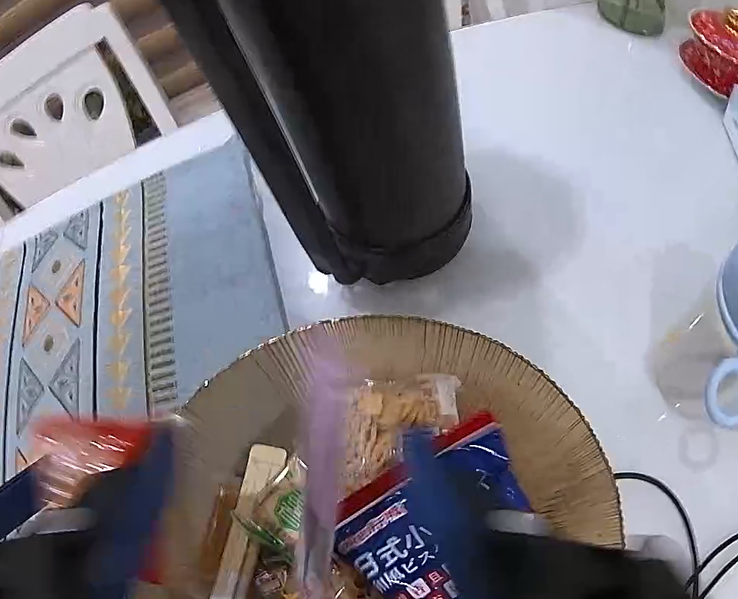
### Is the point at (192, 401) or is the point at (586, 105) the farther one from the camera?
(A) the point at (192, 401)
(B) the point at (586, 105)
(B)

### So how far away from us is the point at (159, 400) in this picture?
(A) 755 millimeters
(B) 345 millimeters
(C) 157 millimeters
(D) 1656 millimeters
(B)

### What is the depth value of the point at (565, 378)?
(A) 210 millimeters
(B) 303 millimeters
(B)

